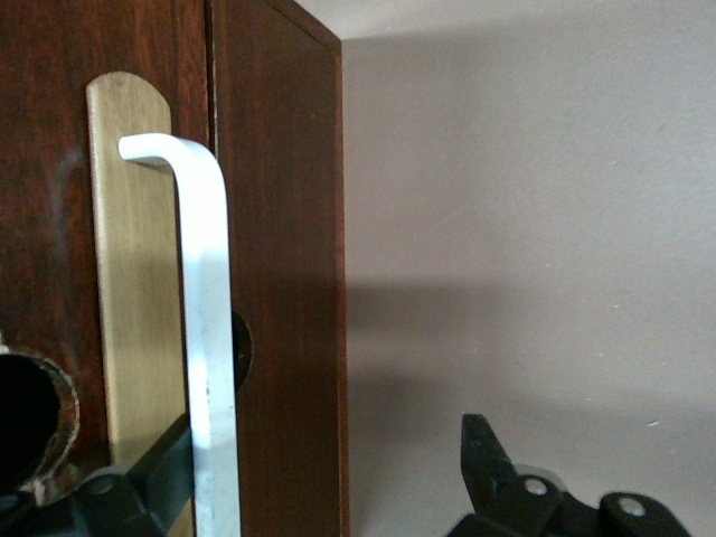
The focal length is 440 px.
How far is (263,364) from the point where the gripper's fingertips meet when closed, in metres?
0.06

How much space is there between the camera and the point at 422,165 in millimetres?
258

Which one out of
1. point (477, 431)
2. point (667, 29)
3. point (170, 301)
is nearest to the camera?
point (477, 431)

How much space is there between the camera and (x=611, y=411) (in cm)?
22.3

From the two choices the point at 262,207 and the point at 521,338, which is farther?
the point at 521,338

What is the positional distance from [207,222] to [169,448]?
2.61 inches

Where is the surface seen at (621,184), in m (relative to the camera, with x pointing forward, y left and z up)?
(0.213, -0.129, 0.044)

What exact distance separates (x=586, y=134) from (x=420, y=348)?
0.15 metres

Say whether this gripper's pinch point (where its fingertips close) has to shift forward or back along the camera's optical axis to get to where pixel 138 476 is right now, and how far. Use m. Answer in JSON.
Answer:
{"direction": "back", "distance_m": 0.051}

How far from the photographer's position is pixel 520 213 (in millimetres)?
236

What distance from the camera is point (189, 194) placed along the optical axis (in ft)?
0.41

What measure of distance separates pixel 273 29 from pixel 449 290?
0.550ft

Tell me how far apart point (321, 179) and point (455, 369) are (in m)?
0.14

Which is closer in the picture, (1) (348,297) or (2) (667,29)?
(2) (667,29)

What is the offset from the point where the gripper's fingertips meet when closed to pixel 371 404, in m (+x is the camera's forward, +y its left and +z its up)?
(0.122, -0.017, -0.024)

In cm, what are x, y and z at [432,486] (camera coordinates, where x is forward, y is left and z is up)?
(27.2, -4.5, -13.4)

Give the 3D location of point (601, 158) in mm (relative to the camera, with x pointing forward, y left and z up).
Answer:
(216, -121, 58)

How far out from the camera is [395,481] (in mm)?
283

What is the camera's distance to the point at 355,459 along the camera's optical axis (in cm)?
29.5

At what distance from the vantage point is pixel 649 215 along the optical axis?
209 mm

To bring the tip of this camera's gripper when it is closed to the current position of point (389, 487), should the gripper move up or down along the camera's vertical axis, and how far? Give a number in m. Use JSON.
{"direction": "down", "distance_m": 0.079}

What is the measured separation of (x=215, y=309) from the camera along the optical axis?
12.8cm

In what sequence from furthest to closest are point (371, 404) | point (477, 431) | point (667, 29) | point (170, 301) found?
point (371, 404) → point (667, 29) → point (170, 301) → point (477, 431)

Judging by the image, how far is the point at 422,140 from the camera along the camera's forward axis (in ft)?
0.84

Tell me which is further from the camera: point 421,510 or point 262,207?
point 421,510

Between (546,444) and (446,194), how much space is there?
0.497ft

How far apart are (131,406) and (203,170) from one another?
82mm
